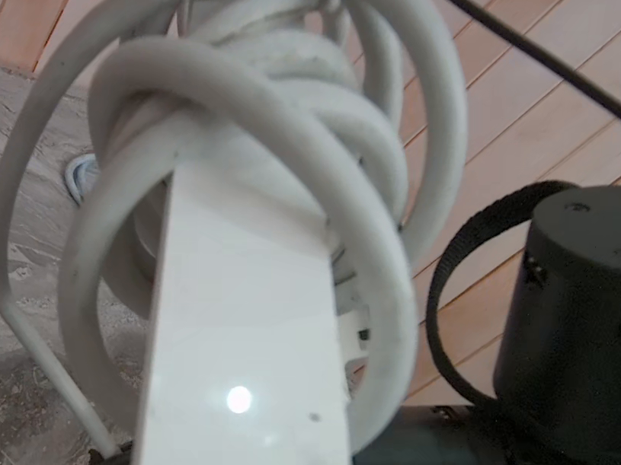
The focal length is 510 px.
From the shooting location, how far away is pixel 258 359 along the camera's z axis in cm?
6.4

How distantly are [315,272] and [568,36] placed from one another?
66.5cm

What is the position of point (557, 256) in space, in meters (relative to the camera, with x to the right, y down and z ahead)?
(0.063, 0.007, 0.151)

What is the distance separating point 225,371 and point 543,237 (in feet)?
0.387

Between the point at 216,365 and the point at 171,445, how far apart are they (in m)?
0.011

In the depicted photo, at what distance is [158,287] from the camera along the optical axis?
0.065 meters

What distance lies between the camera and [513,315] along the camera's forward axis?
0.171m

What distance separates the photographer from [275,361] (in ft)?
0.212

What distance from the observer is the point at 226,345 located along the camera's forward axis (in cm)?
6.4

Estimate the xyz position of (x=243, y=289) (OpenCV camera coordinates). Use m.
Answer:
(-0.009, 0.007, 0.069)

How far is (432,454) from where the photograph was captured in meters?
0.168

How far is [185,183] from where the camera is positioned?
7.5cm

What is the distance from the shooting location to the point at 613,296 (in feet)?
0.468

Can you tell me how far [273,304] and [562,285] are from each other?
10.7 cm

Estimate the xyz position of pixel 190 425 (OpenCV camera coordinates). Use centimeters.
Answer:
(-1.4, 2.1, 5.7)

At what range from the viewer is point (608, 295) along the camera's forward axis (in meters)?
0.143
